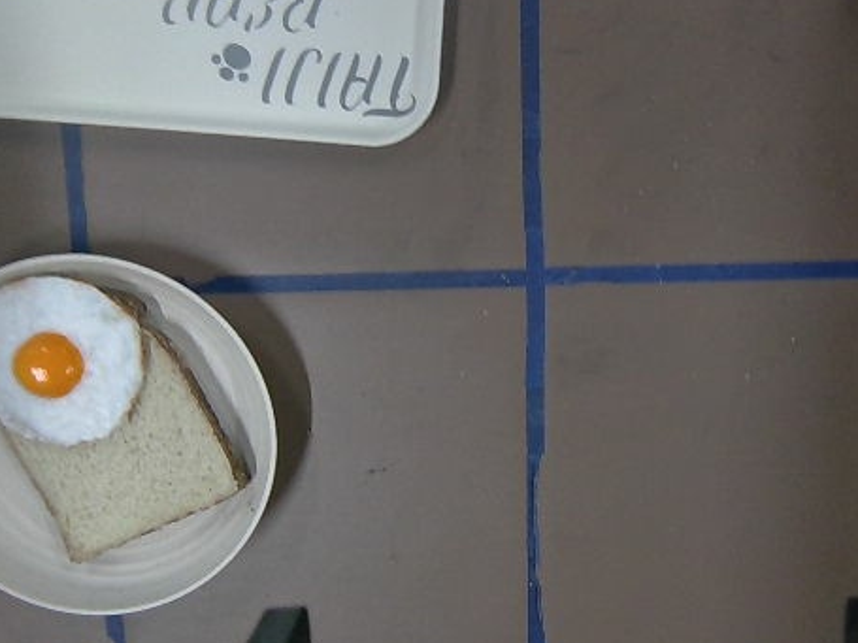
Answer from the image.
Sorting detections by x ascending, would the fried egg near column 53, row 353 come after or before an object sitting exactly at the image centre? Before.
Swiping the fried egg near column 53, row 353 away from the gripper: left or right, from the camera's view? Left.
